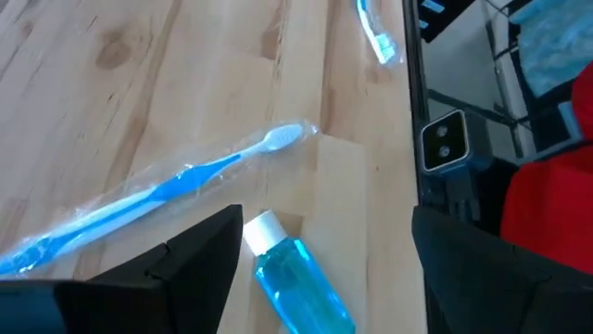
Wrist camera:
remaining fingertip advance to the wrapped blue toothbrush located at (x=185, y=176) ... 71 mm
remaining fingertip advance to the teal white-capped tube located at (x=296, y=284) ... 46 mm
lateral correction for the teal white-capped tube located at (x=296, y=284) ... Left: 11 mm
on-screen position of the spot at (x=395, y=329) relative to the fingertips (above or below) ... Below
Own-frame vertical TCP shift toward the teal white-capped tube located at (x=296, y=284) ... Down
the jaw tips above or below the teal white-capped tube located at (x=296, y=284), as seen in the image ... Above
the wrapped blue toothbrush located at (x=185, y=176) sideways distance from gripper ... Left: 78 mm
